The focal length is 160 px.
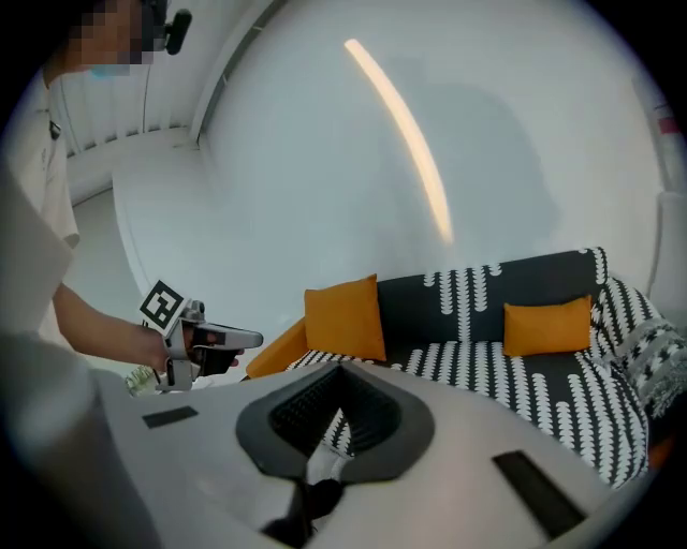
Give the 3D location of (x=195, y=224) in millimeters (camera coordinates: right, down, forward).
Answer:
(-1388, -507, 1172)

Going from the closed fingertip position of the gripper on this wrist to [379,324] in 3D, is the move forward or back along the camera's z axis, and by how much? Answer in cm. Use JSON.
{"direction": "forward", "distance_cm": 58.6}

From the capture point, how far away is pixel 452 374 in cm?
45.8

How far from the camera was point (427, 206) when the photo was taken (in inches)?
21.49

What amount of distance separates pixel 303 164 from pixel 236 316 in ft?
4.67

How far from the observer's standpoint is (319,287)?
3.553 ft

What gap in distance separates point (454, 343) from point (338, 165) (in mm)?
932

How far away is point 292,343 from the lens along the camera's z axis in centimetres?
92.2

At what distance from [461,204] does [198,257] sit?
1875 mm

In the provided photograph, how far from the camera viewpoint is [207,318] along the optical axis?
46.51 inches

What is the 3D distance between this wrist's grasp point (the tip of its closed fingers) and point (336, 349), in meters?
0.78

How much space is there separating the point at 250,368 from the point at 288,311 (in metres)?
0.76

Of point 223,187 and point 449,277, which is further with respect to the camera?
point 223,187

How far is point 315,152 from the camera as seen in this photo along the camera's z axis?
668 mm

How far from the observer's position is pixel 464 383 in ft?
1.32

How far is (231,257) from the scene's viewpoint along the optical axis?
141.8cm

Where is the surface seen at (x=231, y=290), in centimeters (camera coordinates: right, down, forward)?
(-108.3, 11.0, 138.2)

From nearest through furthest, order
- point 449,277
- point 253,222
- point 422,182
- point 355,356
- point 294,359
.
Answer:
point 422,182, point 449,277, point 355,356, point 294,359, point 253,222

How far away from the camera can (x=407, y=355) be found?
64.4 centimetres

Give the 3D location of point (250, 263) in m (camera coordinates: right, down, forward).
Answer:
(-0.941, -0.155, 1.507)

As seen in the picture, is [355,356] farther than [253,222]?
No

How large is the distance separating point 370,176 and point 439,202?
0.957ft

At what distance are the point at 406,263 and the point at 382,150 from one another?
478 mm

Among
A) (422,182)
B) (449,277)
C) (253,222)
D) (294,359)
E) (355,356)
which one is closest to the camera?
(422,182)

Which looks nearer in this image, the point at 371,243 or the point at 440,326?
the point at 440,326

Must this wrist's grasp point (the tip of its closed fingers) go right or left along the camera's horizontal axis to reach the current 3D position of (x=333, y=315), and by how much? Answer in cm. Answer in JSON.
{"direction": "left", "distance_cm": 4.8}

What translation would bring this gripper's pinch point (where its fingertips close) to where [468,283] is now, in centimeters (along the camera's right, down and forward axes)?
(47.1, -3.4, 41.5)
